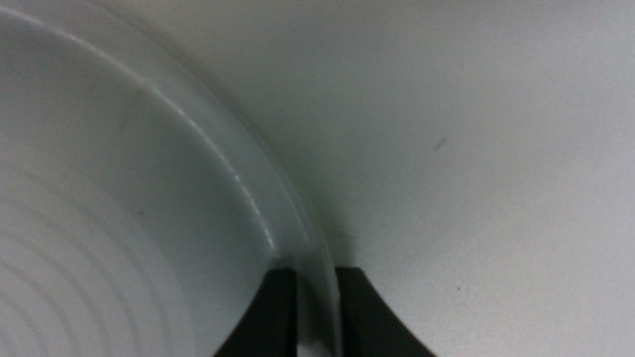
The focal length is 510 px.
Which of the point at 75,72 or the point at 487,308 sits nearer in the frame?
the point at 75,72

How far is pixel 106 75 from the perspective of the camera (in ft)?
0.34

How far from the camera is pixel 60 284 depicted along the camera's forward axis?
115 mm

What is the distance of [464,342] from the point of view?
126mm

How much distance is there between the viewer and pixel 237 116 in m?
0.11

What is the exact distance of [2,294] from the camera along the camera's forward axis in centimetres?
11.4

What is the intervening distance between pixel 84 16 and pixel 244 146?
0.133ft

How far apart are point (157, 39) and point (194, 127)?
0.02 metres

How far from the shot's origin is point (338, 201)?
0.376 feet

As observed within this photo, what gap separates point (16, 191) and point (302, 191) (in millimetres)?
61

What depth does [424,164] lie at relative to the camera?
0.11m

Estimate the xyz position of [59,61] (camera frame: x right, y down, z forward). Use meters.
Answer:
(-0.052, -0.024, 0.102)

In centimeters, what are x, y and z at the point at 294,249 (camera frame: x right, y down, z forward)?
(-0.5, 1.6, 11.7)

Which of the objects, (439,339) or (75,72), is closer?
(75,72)

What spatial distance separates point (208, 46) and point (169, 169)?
2.7 centimetres

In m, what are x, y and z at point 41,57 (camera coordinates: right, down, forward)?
(-0.055, -0.024, 0.102)

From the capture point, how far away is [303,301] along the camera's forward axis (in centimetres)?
11.9

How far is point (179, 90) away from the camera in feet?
0.35

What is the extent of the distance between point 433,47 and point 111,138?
69 millimetres

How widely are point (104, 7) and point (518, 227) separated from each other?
0.326 feet
